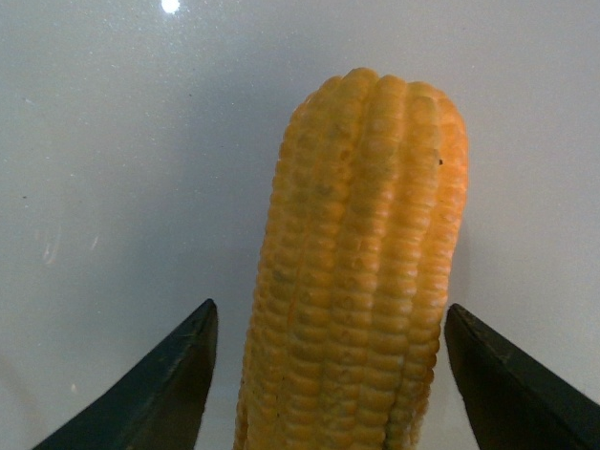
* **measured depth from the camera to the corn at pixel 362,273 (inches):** 3.1
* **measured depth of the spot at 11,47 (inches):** 5.2
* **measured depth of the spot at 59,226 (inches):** 5.2
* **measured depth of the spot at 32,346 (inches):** 5.2
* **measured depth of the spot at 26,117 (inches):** 5.2
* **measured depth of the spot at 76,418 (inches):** 2.4
